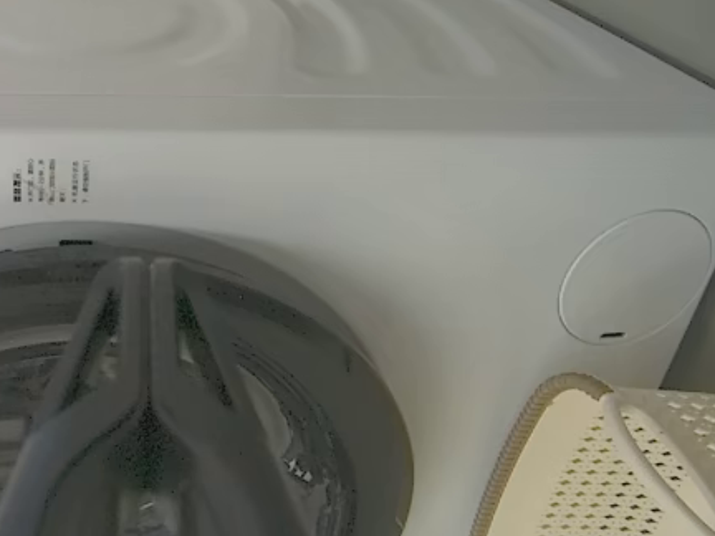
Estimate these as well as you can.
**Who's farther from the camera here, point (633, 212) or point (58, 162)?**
Point (633, 212) is the farther one.

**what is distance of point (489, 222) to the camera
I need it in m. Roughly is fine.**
0.54 m from the camera.

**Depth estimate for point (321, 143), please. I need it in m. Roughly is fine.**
Point (321, 143) sits about 0.47 m away.

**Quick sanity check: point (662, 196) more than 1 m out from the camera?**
no

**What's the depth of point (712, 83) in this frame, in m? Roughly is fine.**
Roughly 0.63 m.

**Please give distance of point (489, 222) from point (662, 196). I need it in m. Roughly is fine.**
Somewhere around 0.11 m.

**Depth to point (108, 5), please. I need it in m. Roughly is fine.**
I'd say 0.53 m.

